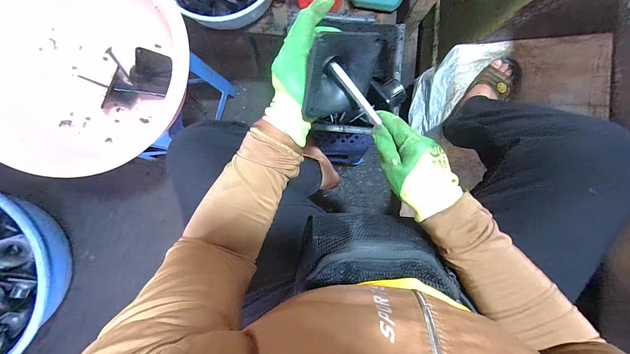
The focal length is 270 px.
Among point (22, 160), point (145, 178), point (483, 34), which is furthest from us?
point (145, 178)

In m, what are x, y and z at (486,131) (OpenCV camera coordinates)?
(0.316, -0.084, 0.503)

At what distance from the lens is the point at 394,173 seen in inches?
12.33

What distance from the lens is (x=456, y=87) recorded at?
0.764 meters

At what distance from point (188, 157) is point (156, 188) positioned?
0.186m

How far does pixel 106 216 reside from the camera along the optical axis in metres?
1.059

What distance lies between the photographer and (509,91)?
0.694 m

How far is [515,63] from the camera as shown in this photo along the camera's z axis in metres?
0.698

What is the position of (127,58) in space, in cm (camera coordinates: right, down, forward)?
(-41.1, -25.8, 59.8)

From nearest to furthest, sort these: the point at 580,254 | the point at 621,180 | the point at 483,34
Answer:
the point at 621,180 → the point at 580,254 → the point at 483,34

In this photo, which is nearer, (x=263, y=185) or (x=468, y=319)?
(x=468, y=319)

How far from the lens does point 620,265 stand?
1.155 ft

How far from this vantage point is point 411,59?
1133 millimetres

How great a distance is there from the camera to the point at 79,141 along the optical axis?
1.900 ft

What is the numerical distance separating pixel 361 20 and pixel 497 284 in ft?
1.761

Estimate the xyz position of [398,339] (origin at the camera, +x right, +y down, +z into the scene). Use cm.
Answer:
(5.4, 10.6, 17.8)

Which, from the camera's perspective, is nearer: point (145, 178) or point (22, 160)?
point (22, 160)

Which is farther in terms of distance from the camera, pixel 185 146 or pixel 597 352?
pixel 185 146

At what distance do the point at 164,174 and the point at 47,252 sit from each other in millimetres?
415

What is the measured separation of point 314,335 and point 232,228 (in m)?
0.182

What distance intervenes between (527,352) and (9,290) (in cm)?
124.6

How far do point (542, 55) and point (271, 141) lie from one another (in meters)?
0.776

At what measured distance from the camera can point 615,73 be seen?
39.4cm
